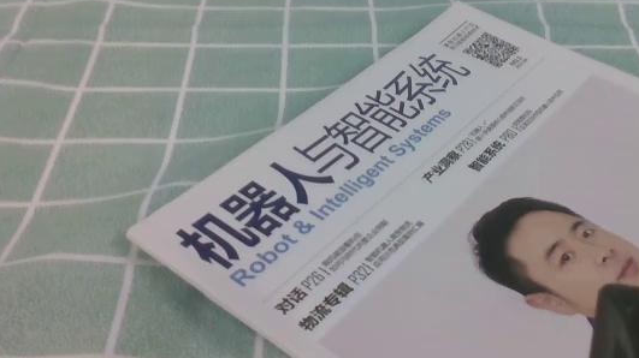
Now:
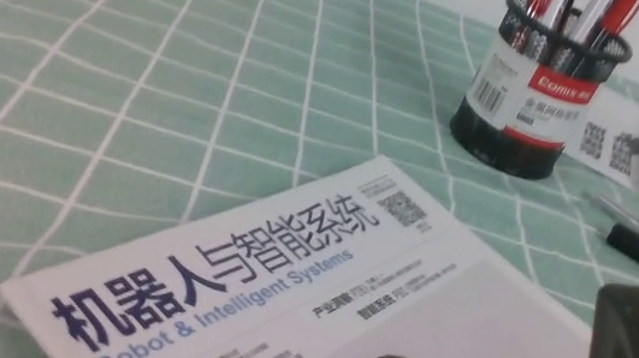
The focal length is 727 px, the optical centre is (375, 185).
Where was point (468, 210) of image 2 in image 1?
[566, 30]
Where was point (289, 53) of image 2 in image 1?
out of view
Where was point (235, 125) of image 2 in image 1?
[302, 19]
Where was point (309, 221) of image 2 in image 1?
[398, 91]
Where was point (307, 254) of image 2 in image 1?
[403, 124]
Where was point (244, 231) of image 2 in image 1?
[336, 119]
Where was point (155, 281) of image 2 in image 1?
[265, 190]
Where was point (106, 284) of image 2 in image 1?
[221, 205]
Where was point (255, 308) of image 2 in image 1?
[365, 189]
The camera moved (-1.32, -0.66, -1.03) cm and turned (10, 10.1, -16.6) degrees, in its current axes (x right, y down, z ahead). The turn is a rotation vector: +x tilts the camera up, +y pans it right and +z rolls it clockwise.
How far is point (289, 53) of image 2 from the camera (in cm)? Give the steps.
In image 1: out of view, so can't triangulate
Depth ≈ 53.9 cm
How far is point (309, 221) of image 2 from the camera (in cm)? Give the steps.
In image 1: (398, 91)
Lens distortion: small
Corrected for the turn = (398, 91) rotated by (-10, -10.1, 16.6) degrees = (279, 209)
Parallax in x = 279 - 309 = -30 px
Pixels from centre = 279 - 375 = -96 px
Depth = (focal length × move right - pixels from centre × move ahead) / parallax = (727 × (-1.32) - (-96) × (-1.03)) / (-30) = (-959.64 - 98.88) / (-30) = -1058.52 / (-30) = 35.3 cm
